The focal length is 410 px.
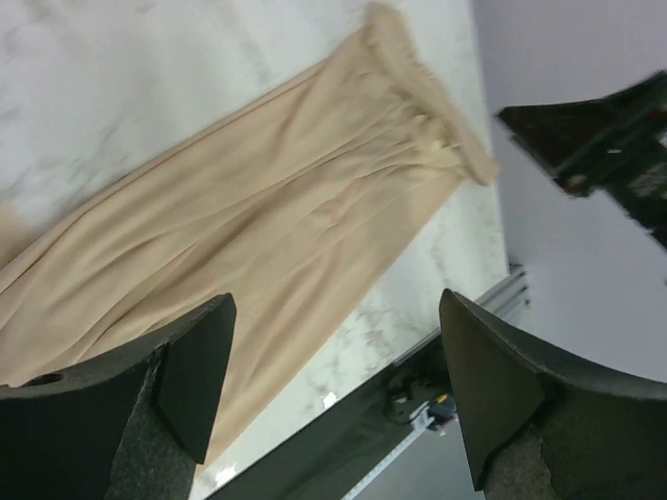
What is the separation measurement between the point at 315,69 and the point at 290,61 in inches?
1.31

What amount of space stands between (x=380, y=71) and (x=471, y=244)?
1.013 feet

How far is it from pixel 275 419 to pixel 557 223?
571 mm

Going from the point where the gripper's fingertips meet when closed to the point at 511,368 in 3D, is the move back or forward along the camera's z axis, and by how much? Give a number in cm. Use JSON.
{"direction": "back", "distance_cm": 6.1}

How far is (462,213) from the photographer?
0.644 m

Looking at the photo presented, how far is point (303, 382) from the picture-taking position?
45.3 cm

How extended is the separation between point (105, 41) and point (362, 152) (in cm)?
27.5

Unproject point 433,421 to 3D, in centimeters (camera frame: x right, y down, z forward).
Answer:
(13.9, 25.2, 60.3)

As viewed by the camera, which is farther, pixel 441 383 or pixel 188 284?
pixel 441 383

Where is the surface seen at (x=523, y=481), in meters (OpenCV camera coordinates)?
(0.038, 0.047, 0.083)

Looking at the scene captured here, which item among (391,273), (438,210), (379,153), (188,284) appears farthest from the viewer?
(438,210)

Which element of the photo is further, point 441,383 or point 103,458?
point 441,383

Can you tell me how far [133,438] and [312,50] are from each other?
17.76 inches

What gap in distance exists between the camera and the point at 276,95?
418 millimetres

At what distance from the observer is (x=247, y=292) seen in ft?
1.286

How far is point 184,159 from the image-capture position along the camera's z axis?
1.166ft

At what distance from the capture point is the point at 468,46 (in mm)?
645

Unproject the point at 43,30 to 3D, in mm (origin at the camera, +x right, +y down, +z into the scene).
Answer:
(-214, -160, 293)

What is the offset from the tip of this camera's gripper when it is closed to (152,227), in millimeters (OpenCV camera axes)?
(-152, -38, 184)

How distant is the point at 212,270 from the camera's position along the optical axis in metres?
0.359

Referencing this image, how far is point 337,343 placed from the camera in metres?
0.483

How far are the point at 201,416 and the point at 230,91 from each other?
344mm

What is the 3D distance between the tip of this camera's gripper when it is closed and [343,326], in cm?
34.7

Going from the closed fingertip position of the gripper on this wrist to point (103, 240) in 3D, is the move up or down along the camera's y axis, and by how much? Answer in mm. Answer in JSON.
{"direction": "up", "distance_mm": 28}

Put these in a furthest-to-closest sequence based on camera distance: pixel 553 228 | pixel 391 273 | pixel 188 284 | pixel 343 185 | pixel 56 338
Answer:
pixel 553 228 → pixel 391 273 → pixel 343 185 → pixel 188 284 → pixel 56 338

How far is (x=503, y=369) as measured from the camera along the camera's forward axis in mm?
92

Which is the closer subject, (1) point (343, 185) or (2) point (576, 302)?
(1) point (343, 185)
